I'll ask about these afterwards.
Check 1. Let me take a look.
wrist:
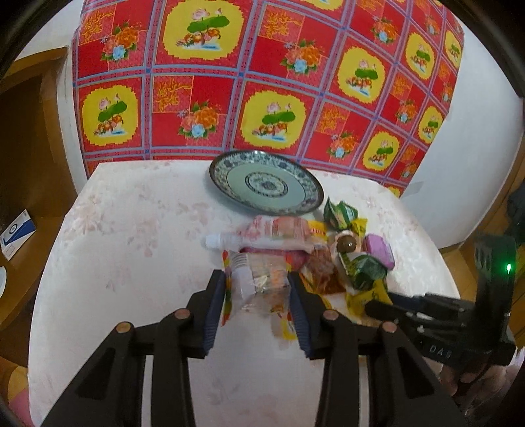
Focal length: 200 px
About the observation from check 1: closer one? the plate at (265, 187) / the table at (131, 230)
table
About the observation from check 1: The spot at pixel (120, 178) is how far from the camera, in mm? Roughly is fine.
249
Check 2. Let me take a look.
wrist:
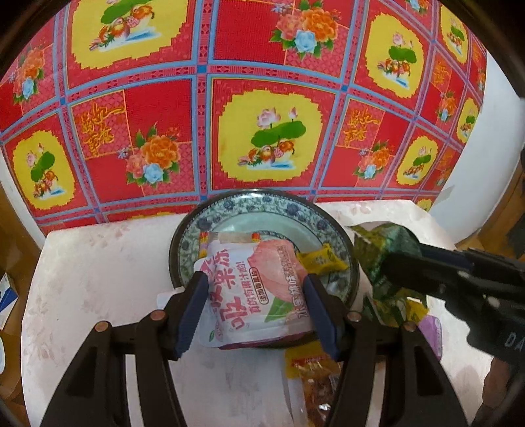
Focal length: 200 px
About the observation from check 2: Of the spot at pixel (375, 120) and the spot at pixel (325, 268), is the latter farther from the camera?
No
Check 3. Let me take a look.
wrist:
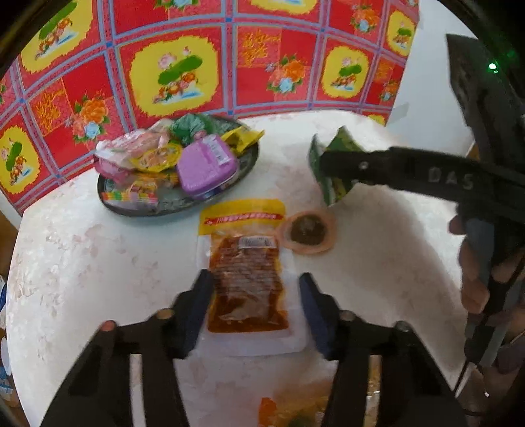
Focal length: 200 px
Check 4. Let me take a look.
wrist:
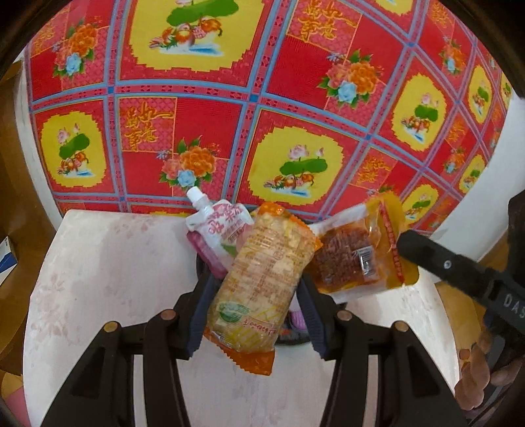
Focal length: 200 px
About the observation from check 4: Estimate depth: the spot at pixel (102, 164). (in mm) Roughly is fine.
188
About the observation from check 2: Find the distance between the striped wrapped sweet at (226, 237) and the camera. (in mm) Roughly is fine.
149
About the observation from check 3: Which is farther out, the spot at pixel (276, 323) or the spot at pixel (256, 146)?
spot at pixel (256, 146)
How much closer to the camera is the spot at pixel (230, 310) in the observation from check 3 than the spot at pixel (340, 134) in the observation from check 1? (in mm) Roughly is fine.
248
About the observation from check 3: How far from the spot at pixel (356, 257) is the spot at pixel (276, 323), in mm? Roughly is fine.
81
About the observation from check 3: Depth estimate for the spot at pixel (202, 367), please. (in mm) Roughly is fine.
95
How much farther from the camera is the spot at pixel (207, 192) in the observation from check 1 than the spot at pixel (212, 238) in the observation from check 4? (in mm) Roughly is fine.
88
